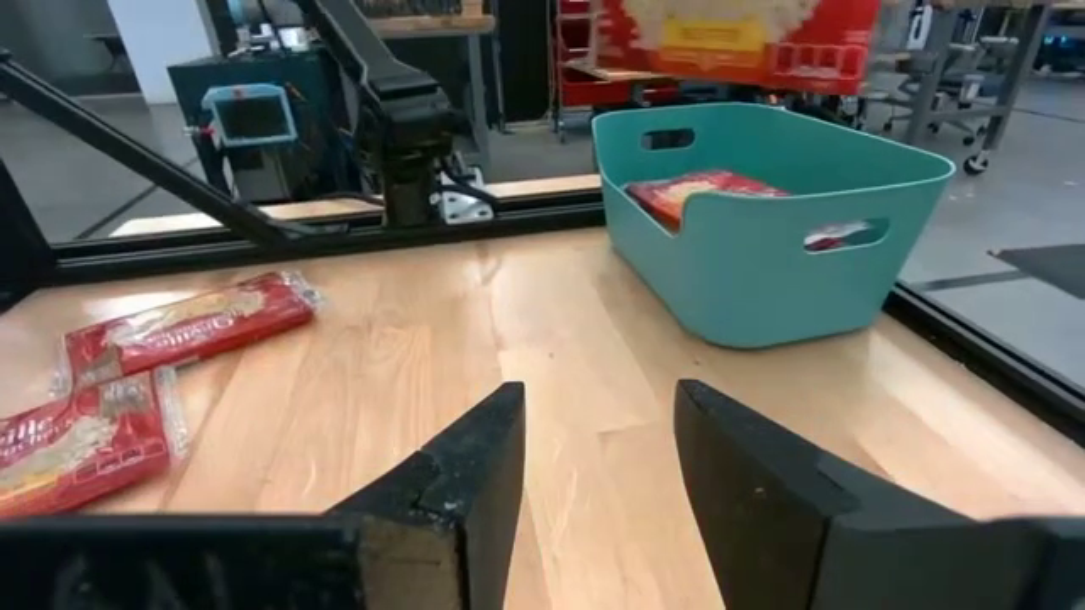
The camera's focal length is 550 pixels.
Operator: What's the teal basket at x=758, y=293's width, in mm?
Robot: around 242mm
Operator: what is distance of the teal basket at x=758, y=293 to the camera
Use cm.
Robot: around 35.4cm
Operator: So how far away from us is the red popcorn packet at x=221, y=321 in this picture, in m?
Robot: around 0.424m
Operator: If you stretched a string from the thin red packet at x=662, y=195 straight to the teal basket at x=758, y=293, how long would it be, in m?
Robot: around 0.144m
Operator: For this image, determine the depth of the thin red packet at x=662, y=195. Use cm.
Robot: around 46.2cm
